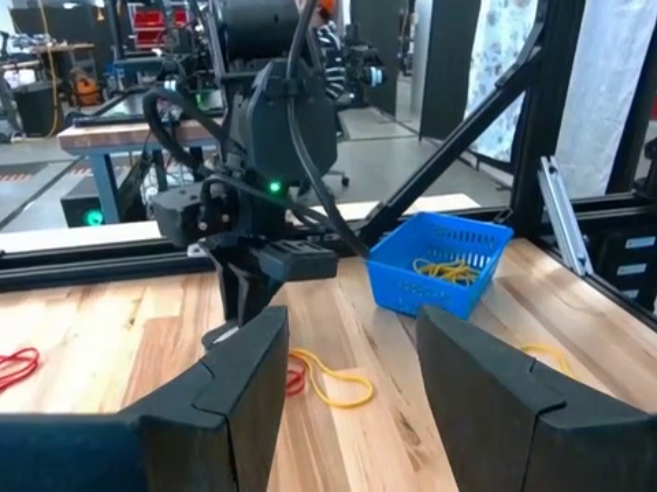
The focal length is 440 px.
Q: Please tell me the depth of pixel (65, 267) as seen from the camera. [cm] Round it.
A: 52 centimetres
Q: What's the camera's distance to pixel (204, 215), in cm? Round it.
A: 32 centimetres
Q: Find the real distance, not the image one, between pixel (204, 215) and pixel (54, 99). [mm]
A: 5667 millimetres
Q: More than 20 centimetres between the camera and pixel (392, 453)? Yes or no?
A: yes
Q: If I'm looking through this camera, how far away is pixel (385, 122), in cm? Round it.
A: 506 centimetres
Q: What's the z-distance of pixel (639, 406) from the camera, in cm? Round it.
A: 34 centimetres
